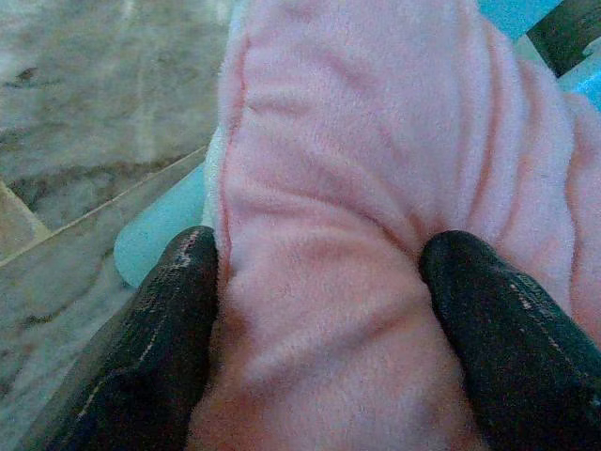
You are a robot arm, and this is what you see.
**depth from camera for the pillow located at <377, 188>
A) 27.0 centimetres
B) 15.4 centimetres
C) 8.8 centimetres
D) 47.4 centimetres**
C

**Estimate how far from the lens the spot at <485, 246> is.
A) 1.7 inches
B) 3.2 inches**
B

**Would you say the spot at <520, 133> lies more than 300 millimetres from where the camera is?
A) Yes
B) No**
B

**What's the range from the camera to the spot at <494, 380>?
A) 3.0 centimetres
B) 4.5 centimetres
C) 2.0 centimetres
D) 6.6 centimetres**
D

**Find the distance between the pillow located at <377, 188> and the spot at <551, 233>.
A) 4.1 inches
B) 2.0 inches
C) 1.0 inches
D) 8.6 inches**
B

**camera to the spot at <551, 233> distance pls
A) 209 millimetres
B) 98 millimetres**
B

